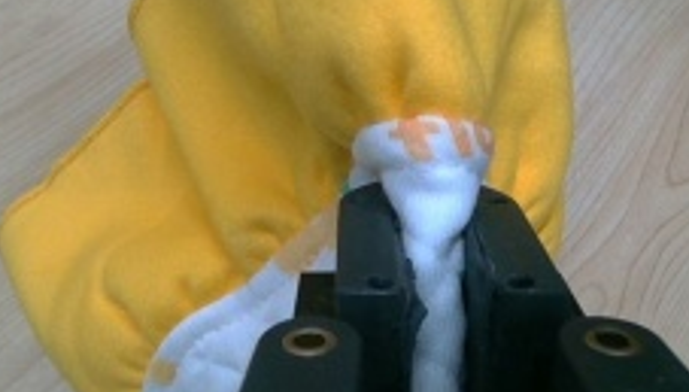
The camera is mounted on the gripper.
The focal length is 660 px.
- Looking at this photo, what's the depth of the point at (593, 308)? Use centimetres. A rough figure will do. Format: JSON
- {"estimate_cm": 23}
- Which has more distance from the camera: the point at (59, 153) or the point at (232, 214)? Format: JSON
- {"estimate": "point at (59, 153)"}
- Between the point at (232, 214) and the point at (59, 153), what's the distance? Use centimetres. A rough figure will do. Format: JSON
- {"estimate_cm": 15}
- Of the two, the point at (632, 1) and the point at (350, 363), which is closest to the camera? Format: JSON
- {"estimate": "point at (350, 363)"}
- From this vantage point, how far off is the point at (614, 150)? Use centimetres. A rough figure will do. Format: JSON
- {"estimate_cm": 26}
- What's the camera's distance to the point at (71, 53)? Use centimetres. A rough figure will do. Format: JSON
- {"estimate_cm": 27}
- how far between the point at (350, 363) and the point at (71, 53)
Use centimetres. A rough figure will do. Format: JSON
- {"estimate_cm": 24}
